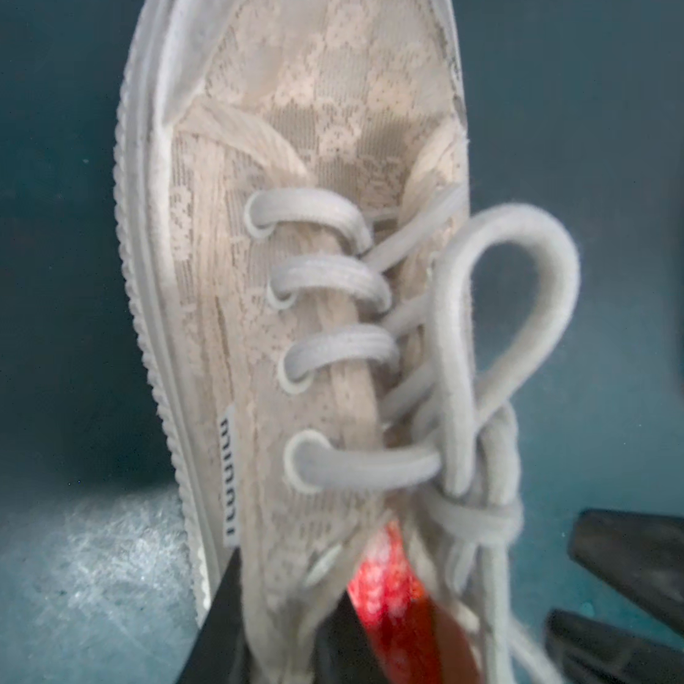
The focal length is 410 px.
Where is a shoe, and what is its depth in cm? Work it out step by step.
Location: (303, 244)
Opposite edges: (142, 349), (551, 349)
Span in the image = 551 - 142 = 409 px
Physical span: about 9.5 cm
Distance from the camera = focal length * physical span / span in the image = 410 * 9.5 / 409 = 9.5 cm
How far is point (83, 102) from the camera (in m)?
0.119
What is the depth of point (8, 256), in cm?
11.7
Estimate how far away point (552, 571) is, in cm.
19.0
